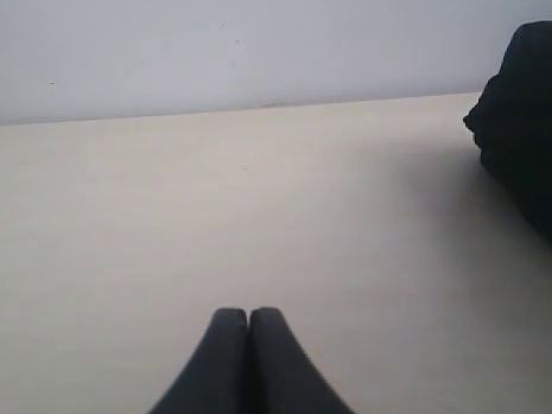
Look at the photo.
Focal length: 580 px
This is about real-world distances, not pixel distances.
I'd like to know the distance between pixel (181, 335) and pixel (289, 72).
0.400 meters.

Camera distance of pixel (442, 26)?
0.698 meters.

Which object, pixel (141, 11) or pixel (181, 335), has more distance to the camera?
Pixel (141, 11).

